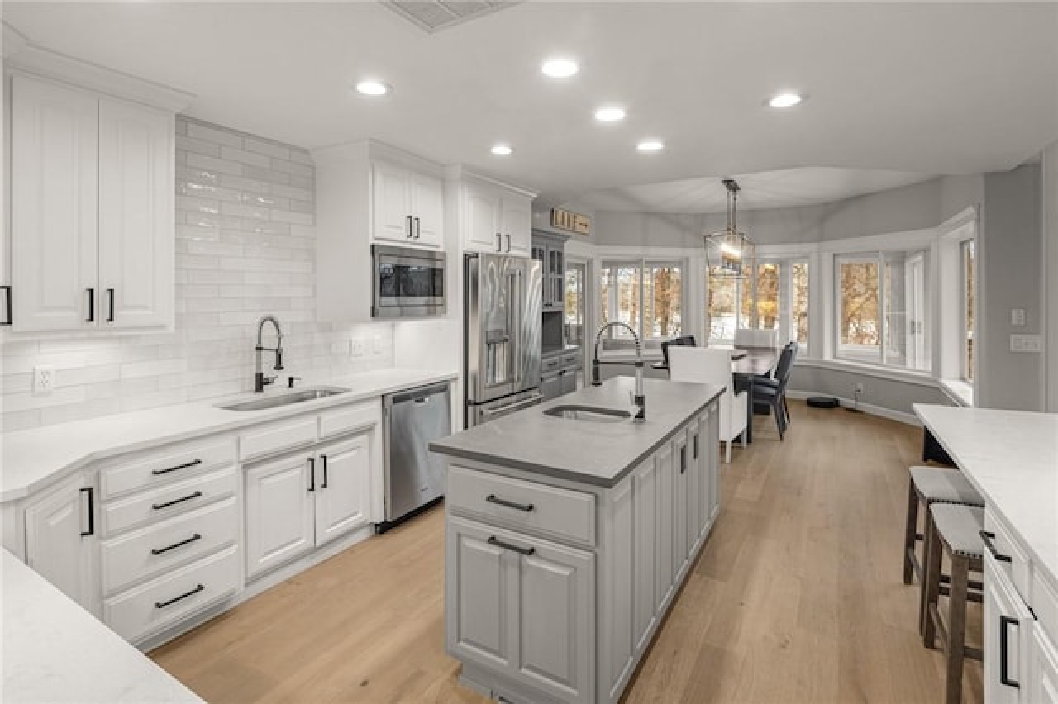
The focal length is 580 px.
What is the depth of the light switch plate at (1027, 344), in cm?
424.6
